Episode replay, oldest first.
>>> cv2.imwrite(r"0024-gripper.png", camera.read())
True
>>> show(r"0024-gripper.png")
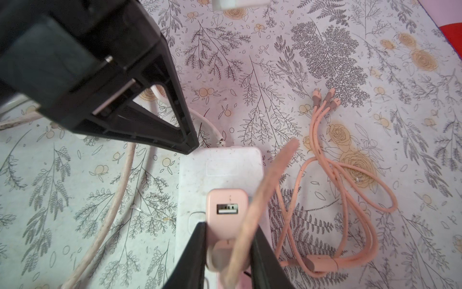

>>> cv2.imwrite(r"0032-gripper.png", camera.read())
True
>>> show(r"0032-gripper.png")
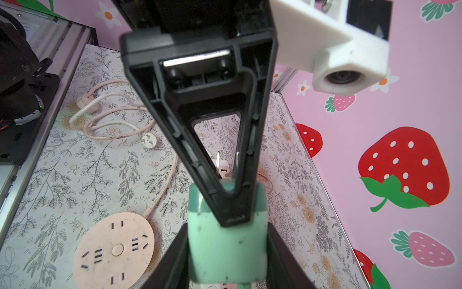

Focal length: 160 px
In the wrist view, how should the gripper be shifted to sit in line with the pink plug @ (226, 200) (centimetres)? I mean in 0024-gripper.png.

right 0.0 cm, up 1.5 cm

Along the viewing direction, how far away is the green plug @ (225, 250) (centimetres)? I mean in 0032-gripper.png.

7.7 cm

